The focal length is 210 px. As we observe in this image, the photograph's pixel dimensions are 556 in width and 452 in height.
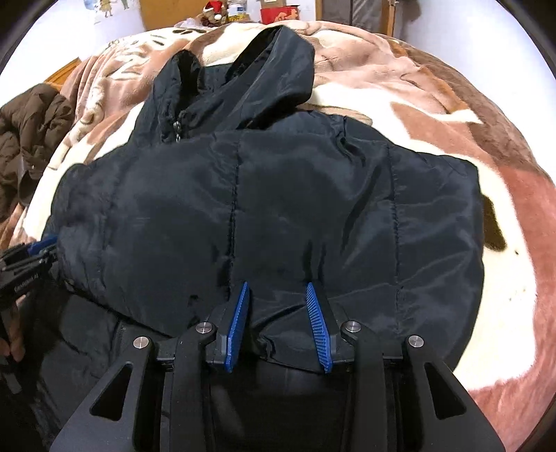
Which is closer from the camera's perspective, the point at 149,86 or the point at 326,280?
the point at 326,280

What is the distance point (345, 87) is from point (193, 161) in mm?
326

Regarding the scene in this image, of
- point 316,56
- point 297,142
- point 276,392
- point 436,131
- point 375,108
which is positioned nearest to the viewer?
point 276,392

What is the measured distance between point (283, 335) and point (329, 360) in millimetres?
38

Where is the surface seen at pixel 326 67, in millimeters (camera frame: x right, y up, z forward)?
(106, 353, 346)

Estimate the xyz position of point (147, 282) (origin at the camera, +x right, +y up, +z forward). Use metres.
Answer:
(-0.077, -0.029, 0.108)

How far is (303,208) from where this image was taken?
115 millimetres

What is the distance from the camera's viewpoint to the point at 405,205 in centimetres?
11.4

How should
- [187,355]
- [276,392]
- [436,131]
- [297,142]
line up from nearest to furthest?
[187,355] < [276,392] < [297,142] < [436,131]

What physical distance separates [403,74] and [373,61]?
0.08 m

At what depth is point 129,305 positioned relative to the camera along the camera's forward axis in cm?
10.6

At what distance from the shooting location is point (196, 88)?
27.7 centimetres

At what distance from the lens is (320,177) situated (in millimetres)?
117

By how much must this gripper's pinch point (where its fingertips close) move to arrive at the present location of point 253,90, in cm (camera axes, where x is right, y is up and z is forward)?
(-2.4, 17.6, 4.5)

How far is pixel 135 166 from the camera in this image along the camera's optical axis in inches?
5.45

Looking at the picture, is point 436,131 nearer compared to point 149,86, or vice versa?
point 436,131

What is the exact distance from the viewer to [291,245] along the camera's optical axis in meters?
0.11

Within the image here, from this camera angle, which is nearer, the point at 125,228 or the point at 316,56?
the point at 125,228

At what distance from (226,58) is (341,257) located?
48.9cm

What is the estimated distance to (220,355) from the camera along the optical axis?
62 millimetres

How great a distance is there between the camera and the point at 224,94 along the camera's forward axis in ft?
0.63

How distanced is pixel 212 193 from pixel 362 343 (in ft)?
0.35

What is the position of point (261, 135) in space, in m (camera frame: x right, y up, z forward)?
(-0.010, 0.065, 0.131)

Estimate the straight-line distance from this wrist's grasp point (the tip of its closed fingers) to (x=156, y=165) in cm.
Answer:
12.5

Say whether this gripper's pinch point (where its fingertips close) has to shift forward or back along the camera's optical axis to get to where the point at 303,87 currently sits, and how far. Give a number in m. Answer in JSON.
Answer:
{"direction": "forward", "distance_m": 0.042}

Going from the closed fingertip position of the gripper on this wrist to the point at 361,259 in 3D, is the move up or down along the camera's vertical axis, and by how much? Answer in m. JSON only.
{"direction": "up", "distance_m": 0.022}
